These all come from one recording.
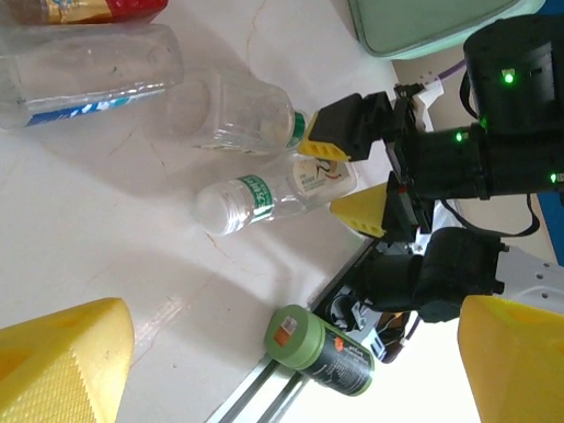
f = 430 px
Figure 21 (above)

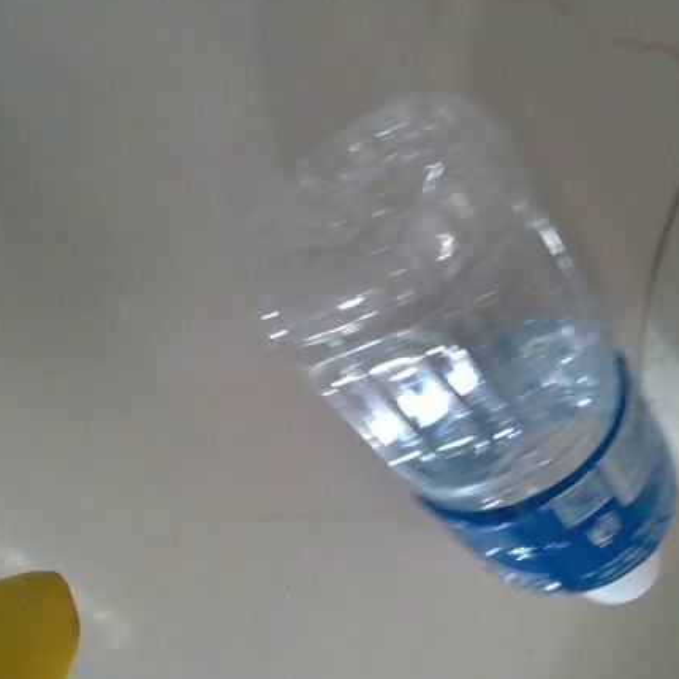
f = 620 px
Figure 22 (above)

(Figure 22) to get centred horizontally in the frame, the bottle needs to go left.
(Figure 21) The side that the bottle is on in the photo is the left.
